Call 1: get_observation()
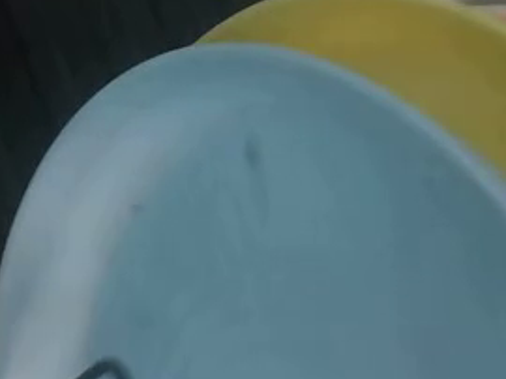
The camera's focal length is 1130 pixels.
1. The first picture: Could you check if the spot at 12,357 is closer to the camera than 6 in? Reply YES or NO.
NO
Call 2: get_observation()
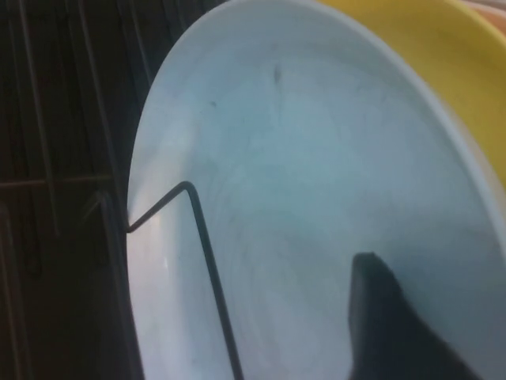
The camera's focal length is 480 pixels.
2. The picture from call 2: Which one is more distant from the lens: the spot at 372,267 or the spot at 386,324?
the spot at 372,267
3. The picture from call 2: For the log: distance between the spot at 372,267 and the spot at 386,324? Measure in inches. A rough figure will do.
~1 in
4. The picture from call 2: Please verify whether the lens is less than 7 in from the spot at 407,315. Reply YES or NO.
YES
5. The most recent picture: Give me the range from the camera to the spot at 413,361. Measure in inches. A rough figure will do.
~3 in
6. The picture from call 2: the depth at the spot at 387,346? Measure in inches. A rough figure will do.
~3 in
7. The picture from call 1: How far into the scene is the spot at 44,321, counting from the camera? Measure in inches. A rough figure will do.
~10 in
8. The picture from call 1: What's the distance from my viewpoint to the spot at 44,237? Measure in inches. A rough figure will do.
~10 in
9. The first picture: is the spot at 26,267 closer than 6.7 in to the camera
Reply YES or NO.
NO
